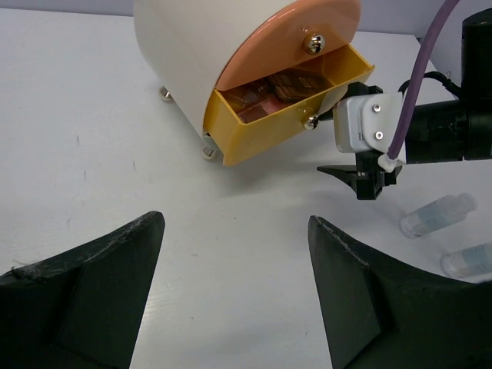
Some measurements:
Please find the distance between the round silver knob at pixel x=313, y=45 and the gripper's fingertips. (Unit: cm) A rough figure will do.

roughly 24 cm

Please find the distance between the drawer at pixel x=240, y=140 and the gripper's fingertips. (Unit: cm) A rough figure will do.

roughly 18 cm

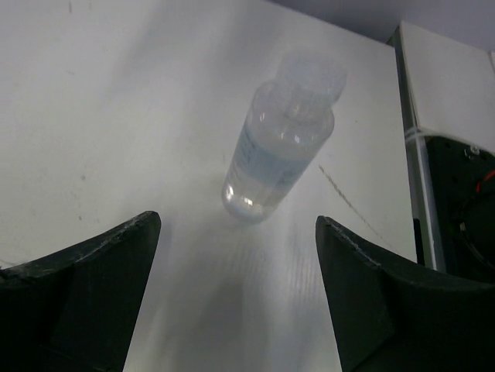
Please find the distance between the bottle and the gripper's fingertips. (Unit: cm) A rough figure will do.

roughly 6 cm

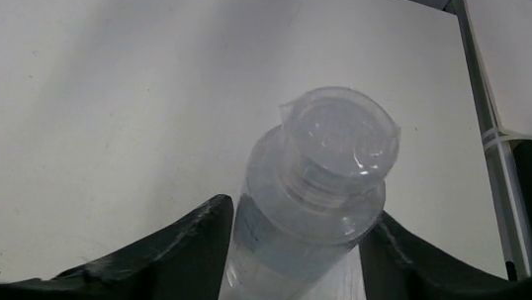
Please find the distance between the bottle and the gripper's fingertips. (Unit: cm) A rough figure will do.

roughly 6 cm

